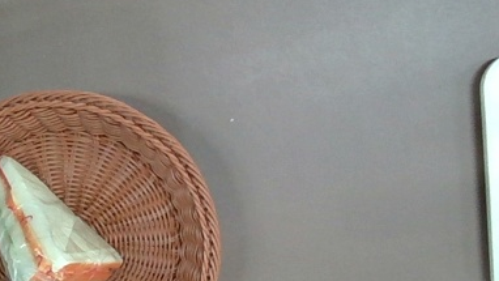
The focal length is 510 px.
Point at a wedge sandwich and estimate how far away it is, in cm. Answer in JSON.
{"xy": [46, 235], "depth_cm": 40.6}
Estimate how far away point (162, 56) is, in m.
0.503
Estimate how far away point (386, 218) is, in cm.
52.7
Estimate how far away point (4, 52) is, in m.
0.498
